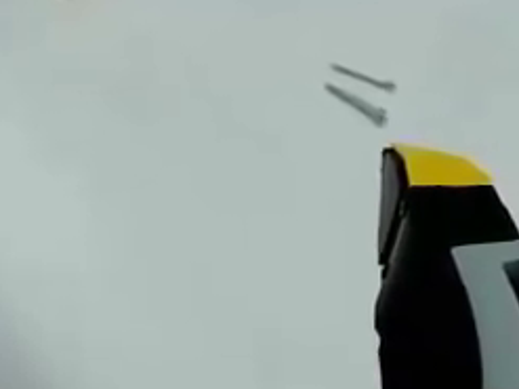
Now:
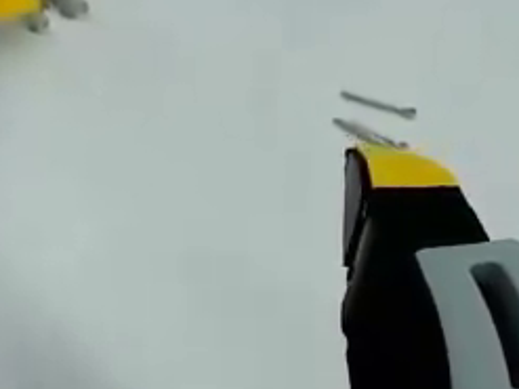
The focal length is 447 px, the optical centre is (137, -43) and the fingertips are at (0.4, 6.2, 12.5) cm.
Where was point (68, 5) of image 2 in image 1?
out of view
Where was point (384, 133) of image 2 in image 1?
[367, 101]
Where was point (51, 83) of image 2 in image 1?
[70, 46]
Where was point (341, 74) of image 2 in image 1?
[332, 52]
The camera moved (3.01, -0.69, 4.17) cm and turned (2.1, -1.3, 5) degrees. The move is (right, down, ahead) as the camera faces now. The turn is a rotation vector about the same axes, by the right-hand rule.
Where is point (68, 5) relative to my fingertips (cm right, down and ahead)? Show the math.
In image 1: out of view, so can't triangulate
Depth by eye ≈ 38.3 cm
Right of the camera = (x - centre x) * depth / focal length = (68 - 137) * 38.3 / 447 = -5.9 cm
Down from the camera = (y - centre y) * depth / focal length = (5 - (-43)) * 38.3 / 447 = 4.1 cm
From the fingertips = (right, down, depth) - fingertips = (-5.9, 4.1, 38.3) - (0.4, 6.2, 12.5) = (-6.3, -2.1, 25.8) cm
Would the fingertips close on that exact spot? no
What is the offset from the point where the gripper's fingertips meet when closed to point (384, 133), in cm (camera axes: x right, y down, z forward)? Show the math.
In image 1: (367, 101)
Lens distortion: too large to triangulate
Depth by eye ≈ 21.8 cm
Right of the camera ≈ 14.5 cm
Down from the camera ≈ 10.4 cm
From the fingertips = (right, down, depth) - fingertips = (14.5, 10.4, 21.8) - (0.4, 6.2, 12.5) = (14.1, 4.2, 9.3) cm
Would the fingertips close on that exact spot? no
